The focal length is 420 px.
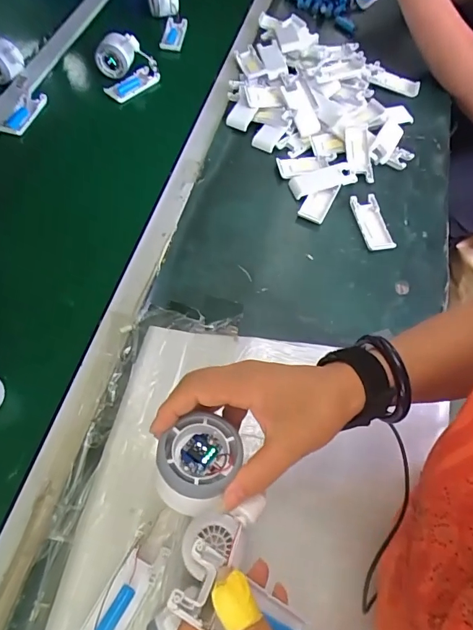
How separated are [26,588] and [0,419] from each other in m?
0.178

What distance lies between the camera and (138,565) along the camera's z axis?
16.26 inches

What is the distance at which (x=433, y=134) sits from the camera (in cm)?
78.0

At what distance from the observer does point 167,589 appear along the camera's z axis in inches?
16.33

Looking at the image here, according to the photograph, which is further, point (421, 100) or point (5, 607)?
point (421, 100)

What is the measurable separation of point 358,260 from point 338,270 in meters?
0.036

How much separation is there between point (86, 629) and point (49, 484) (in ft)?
0.458

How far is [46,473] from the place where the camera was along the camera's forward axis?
18.04 inches

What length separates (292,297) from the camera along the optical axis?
0.589 meters

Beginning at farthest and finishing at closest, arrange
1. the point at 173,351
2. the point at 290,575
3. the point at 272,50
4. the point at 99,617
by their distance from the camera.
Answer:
the point at 272,50
the point at 173,351
the point at 290,575
the point at 99,617

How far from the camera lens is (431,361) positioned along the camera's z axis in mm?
342

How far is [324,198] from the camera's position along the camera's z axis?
0.674 m

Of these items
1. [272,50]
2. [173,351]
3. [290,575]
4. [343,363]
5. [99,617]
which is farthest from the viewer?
[272,50]

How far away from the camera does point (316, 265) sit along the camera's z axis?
0.615 metres

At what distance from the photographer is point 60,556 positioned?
16.43 inches

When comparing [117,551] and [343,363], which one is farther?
[117,551]

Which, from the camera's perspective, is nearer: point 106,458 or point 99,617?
point 99,617

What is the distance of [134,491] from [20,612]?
14.2cm

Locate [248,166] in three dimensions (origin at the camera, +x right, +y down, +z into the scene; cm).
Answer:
(2.0, -24.6, 69.9)

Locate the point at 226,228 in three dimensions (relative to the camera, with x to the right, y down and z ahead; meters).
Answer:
(-0.014, -0.129, 0.634)

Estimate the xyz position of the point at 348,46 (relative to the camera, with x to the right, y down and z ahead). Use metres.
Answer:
(0.227, -0.542, 0.854)

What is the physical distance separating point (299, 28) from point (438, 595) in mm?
926

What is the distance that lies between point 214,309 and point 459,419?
1.185 feet
